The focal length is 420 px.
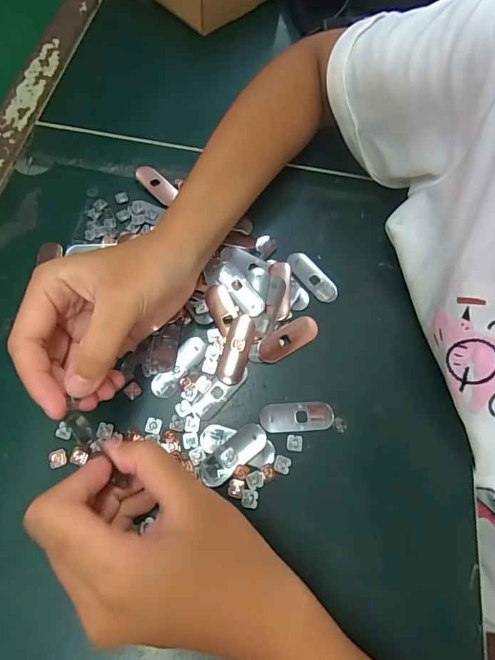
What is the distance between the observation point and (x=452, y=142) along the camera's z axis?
0.884 feet

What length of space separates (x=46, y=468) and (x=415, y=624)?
24.2 centimetres

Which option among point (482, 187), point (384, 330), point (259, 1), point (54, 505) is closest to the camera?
point (54, 505)

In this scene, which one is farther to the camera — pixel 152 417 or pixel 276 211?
pixel 276 211

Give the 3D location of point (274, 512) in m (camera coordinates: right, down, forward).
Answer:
(0.016, 0.113, 0.274)

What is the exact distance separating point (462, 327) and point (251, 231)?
17.2 centimetres

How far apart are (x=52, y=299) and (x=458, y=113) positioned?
263 mm

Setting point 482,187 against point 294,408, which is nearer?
point 482,187

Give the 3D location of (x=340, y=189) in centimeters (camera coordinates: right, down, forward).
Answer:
(8.4, -12.8, 37.3)

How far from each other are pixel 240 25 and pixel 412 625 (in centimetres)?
55.5

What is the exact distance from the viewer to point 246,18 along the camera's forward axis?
1.469 feet

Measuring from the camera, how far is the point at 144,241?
24.7cm

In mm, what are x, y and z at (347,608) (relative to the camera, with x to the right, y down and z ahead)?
(58, 161, 262)

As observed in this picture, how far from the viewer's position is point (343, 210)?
1.192ft

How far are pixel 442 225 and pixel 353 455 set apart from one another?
0.549ft

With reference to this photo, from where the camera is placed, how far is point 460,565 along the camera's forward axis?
0.275 metres

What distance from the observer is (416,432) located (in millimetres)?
295

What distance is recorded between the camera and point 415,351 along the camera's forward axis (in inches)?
12.14

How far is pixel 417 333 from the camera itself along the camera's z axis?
31.2cm

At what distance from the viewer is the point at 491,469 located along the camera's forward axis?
285mm

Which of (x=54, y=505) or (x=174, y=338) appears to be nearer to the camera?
(x=54, y=505)

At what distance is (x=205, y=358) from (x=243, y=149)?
0.498 feet

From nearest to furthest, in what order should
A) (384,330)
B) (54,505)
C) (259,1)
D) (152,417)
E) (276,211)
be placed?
(54,505) < (152,417) < (384,330) < (276,211) < (259,1)
